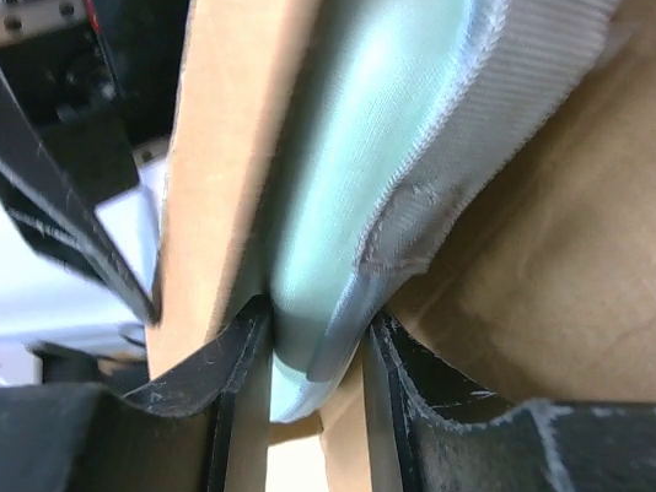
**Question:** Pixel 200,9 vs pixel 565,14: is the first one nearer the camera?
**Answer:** No

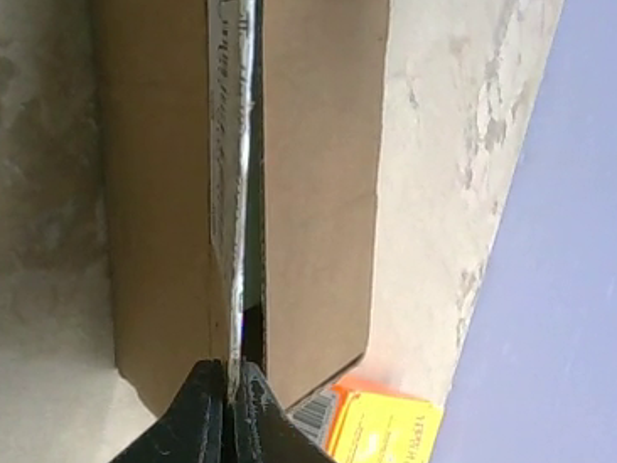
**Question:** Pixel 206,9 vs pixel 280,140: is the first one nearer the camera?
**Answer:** Yes

